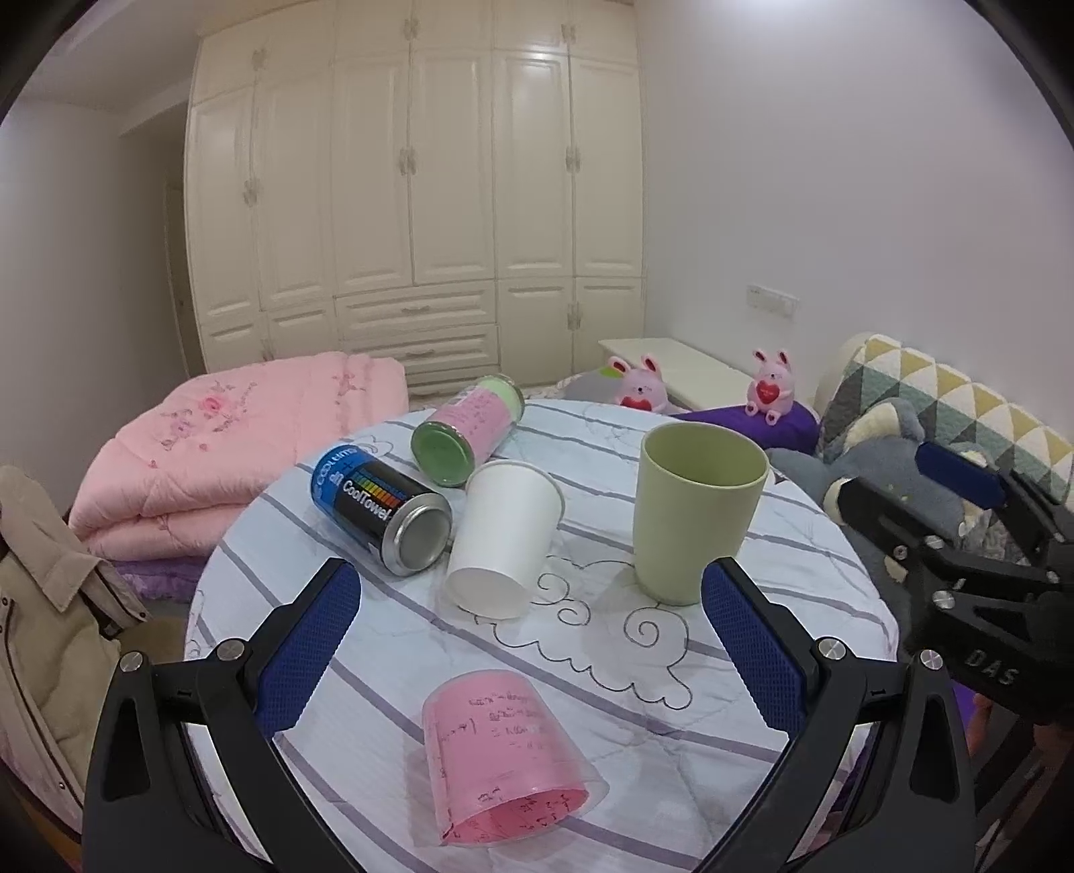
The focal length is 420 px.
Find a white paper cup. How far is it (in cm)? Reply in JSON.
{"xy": [516, 504], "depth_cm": 25.8}
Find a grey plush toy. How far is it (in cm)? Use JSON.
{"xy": [878, 446], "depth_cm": 58.3}
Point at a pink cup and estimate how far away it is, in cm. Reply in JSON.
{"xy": [509, 774], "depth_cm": 10.5}
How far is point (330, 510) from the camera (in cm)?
28.6
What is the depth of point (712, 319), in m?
1.541
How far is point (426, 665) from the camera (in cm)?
20.7
